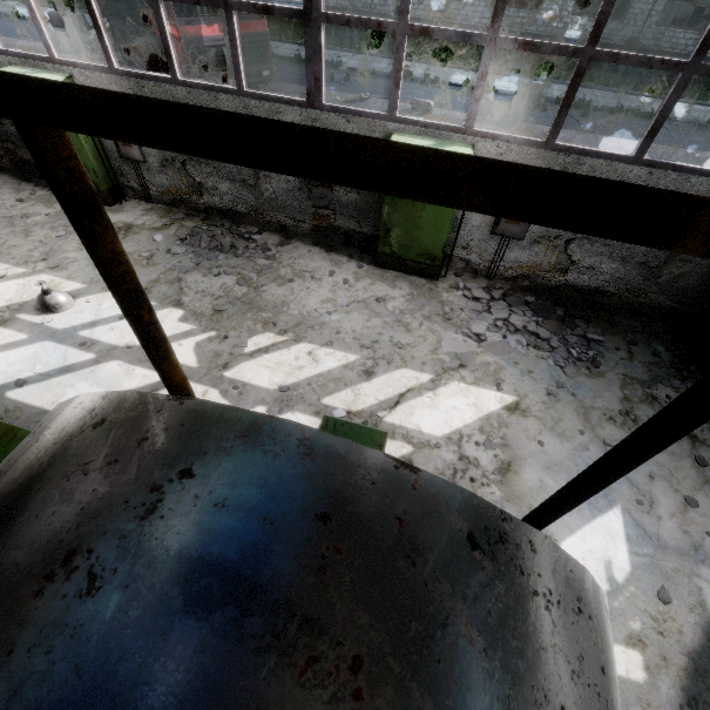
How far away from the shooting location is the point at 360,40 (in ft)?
71.0

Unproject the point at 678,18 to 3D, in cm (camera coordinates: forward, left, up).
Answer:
(2561, -2256, 2345)

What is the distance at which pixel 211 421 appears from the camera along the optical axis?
1.35 meters

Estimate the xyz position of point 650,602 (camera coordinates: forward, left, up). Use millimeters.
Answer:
(4302, -3396, -2839)

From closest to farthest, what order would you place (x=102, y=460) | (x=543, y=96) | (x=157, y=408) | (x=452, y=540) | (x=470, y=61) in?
(x=452, y=540), (x=102, y=460), (x=157, y=408), (x=543, y=96), (x=470, y=61)

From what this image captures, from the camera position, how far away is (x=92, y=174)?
27.5 feet

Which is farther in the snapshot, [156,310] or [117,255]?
[156,310]

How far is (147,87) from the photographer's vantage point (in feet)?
23.2

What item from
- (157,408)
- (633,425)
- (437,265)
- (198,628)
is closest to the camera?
(198,628)

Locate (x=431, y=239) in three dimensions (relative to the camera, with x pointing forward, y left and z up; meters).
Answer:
(7.20, -1.48, 2.22)

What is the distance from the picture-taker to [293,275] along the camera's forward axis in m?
7.68

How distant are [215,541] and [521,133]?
16.8m

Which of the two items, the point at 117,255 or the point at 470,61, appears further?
the point at 470,61

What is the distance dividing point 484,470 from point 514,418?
3.50 feet

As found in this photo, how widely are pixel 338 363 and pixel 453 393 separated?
6.35 feet

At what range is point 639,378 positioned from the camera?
6417mm

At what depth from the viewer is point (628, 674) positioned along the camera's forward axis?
3.89 metres

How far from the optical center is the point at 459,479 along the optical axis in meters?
5.12

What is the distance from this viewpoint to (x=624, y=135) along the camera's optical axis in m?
14.2

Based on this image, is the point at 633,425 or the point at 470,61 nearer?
the point at 633,425

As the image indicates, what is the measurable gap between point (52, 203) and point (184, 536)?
36.1 ft

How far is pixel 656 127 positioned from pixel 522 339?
3624 millimetres

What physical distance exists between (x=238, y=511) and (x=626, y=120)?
2104 cm
